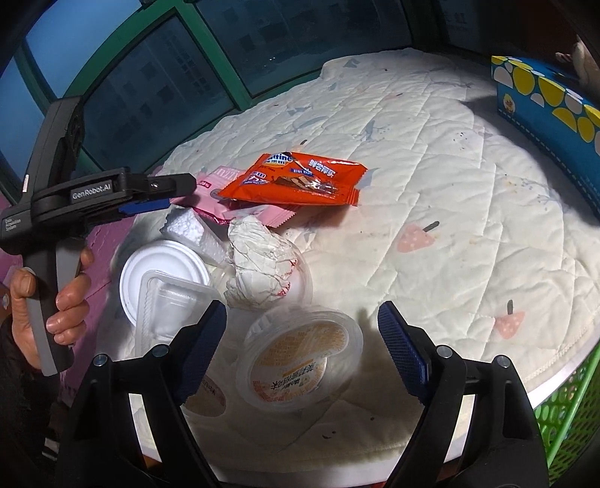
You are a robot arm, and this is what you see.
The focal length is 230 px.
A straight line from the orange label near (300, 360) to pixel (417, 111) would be 32 cm long.
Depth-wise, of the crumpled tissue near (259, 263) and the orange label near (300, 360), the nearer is the orange label.
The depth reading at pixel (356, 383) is 11 cm.
